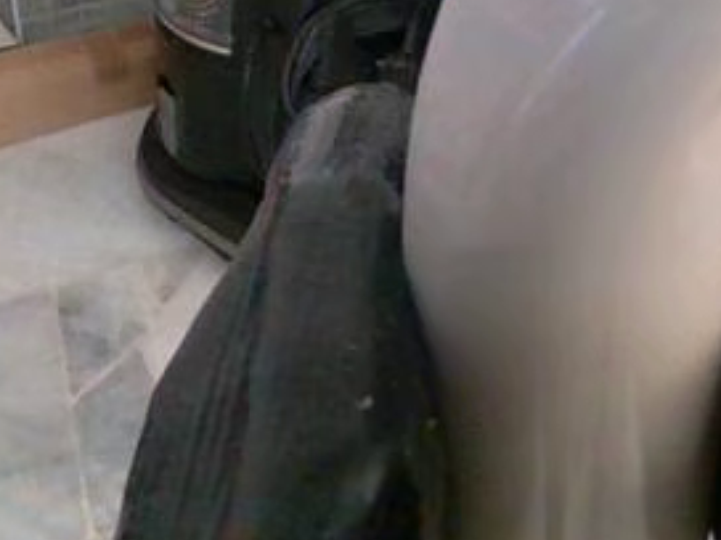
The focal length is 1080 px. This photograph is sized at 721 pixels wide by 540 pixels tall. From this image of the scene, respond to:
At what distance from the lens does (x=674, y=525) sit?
7.2cm

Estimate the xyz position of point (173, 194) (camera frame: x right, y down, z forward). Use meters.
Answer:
(-0.181, -0.078, 1.066)

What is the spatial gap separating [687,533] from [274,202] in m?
0.036

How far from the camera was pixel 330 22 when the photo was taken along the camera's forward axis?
0.884 metres

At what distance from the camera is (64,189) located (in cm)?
115.7

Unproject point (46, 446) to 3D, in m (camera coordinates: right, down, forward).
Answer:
(-0.255, 0.141, 0.918)

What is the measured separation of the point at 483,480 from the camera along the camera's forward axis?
6.9cm

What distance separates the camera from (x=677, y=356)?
0.204 feet

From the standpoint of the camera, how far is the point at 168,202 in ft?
3.516

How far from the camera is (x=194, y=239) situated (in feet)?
3.623

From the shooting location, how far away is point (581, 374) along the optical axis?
0.204 ft

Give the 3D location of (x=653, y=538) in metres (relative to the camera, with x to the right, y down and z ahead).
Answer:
(0.020, 0.018, 0.072)

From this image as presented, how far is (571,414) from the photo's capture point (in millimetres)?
64

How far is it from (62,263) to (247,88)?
27.1 cm
